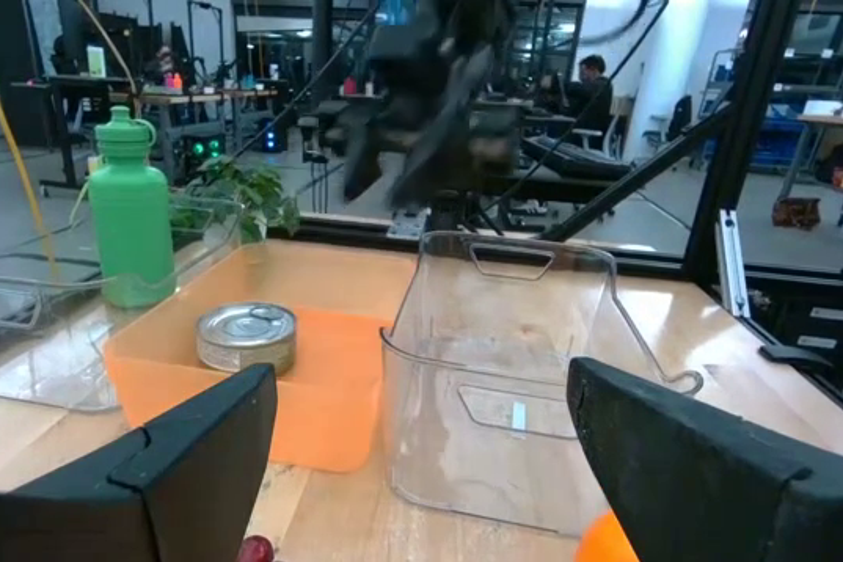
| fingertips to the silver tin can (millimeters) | 344 |
